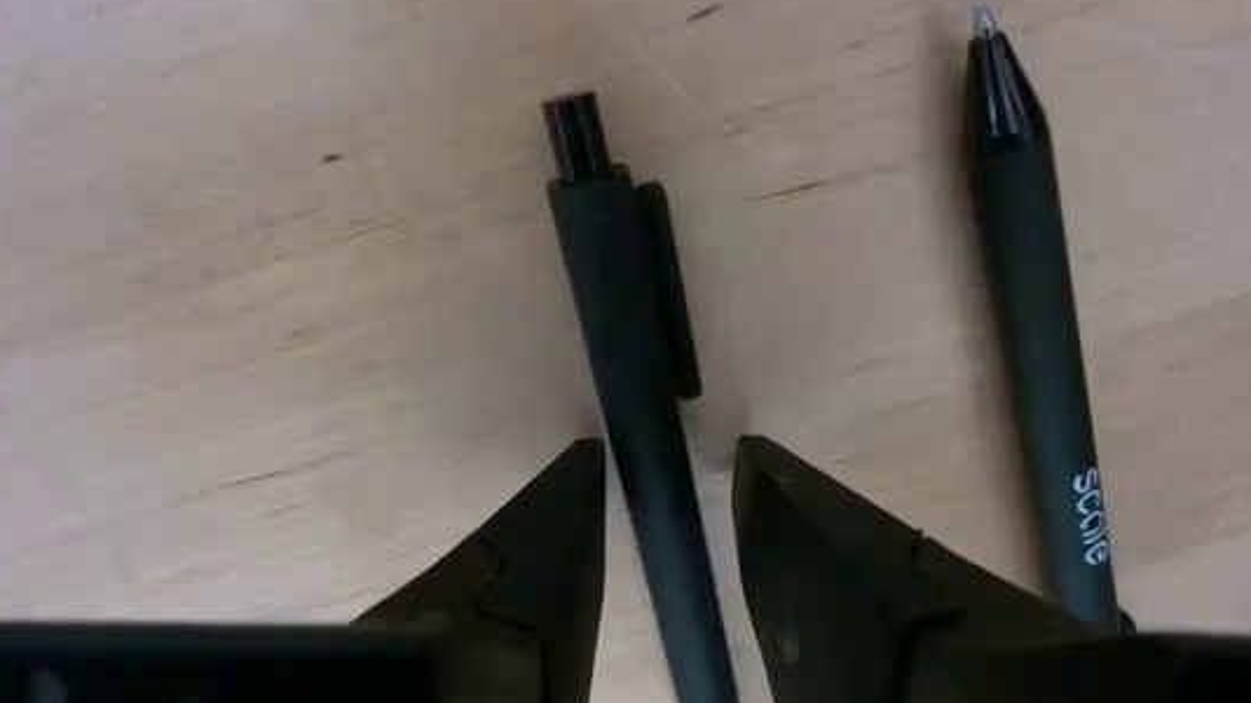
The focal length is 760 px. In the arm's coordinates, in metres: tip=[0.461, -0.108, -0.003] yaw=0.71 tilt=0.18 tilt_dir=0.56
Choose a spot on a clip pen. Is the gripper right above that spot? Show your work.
Clip pen: at (631, 448)
Spot straight below the gripper: (650, 471)
Gap right in the picture ≈ -0.005 m
Gap up in the picture ≈ 0.008 m
Picture right, in the arm's axes = (cos(yaw), sin(yaw)) = (cos(0.71), sin(0.71)) = (0.758, 0.652)
Picture up, in the arm's axes = (-sin(yaw), cos(yaw)) = (-0.652, 0.758)
Move = gap right × picture right + gap up × picture up = -0.005 × (0.758, 0.652) + 0.008 × (-0.652, 0.758) = (-0.009, 0.003) m
New position = tip + move = (0.461, -0.108) + (-0.009, 0.003) = (0.452, -0.105) m
Distance to move = √((-0.009)² + 0.003²) = 0.009 m
Lined up (within 0.02 m)? 0.009 < 0.02, so yes
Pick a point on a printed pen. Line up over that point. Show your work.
Printed pen: at (1038, 310)
Spot straight below the gripper: (650, 471)
Gap right in the picture ≈ 0.051 m
Gap up in the picture ≈ 0.024 m
Picture right, in the arm's axes = (cos(yaw), sin(yaw)) = (cos(0.71), sin(0.71)) = (0.758, 0.652)
Picture up, in the arm's axes = (-sin(yaw), cos(yaw)) = (-0.652, 0.758)
Move = gap right × picture right + gap up × picture up = 0.051 × (0.758, 0.652) + 0.024 × (-0.652, 0.758) = (0.023, 0.051) m
New position = tip + move = (0.461, -0.108) + (0.023, 0.051) = (0.484, -0.057) m
Distance to move = √(0.023² + 0.051²) = 0.056 m
Lined up to begin with (within 0.02 m)? 0.056 ≥ 0.02, so no
